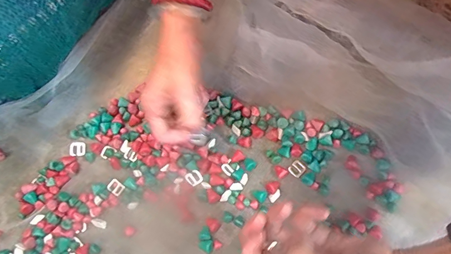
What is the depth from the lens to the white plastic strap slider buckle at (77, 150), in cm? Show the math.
Opposite edges: (69, 149), (85, 149)
Physical size across the view ≈ 2.2 cm
Size in pixels = 85 - 69 = 16 px
Focal length ≈ 360 px
Depth = focal length × physical size / size in pixels = 360 × 2.2 / 16 = 49.5 cm
